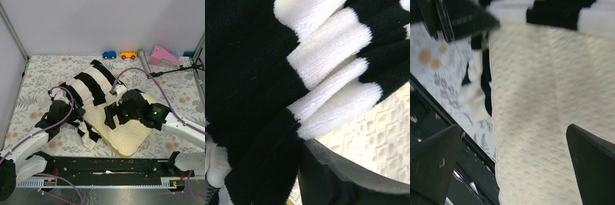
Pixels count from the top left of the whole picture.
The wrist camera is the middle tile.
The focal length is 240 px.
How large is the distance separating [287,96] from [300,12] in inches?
1.64

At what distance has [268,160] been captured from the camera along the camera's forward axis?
12.0 cm

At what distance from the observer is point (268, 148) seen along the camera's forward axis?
119 millimetres

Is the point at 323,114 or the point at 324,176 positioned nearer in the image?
the point at 324,176

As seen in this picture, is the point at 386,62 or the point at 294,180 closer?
the point at 294,180

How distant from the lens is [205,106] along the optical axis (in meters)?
0.107

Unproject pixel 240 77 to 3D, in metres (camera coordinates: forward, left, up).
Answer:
(0.110, 0.031, 0.012)

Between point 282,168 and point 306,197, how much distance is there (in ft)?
0.059

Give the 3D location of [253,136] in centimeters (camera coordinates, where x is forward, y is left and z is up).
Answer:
(12.3, 2.8, -1.8)

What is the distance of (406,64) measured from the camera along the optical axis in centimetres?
15.7

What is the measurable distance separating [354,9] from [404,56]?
0.046m

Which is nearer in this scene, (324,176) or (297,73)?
(324,176)

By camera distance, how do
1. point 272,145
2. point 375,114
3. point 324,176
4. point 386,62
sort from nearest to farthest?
1. point 324,176
2. point 272,145
3. point 386,62
4. point 375,114

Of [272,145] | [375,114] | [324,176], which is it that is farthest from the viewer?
[375,114]

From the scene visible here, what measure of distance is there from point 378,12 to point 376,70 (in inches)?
1.30

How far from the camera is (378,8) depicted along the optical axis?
14.9 centimetres

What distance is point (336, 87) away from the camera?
0.133 m

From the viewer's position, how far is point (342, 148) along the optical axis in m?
0.192

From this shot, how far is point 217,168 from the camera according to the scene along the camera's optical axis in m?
0.128

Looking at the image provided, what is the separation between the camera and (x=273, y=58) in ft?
0.378

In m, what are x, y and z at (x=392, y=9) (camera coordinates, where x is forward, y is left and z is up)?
(0.157, -0.049, 0.055)

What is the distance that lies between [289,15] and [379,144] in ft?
0.477

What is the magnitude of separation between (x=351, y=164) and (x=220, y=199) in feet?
0.257
